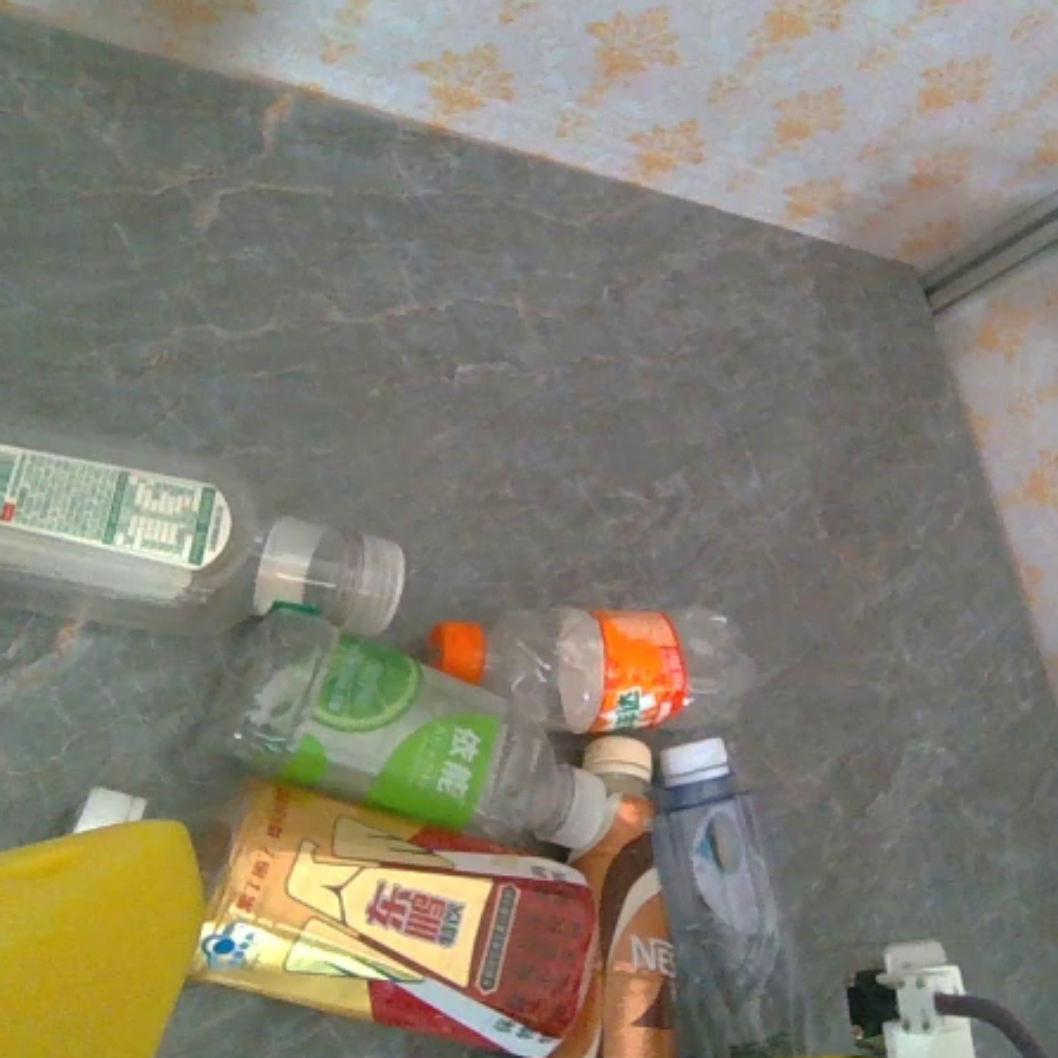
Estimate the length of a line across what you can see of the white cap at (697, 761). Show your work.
Physical size ~ 3.4 cm
Edges: (660, 769), (727, 755)
Size in pixels = sqrt((727 - 660)**2 + (769 - 755)**2) = 68 px
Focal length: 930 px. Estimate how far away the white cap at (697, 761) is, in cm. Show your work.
Depth = focal length * physical size / size in pixels = 930 * 3.4 / 68 = 46.5 cm
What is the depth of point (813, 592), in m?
0.589
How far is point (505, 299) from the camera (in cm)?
51.9
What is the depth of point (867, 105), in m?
0.598
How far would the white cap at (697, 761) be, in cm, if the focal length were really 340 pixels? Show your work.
Depth = focal length * physical size / size in pixels = 340 * 3.4 / 68 = 17.0 cm
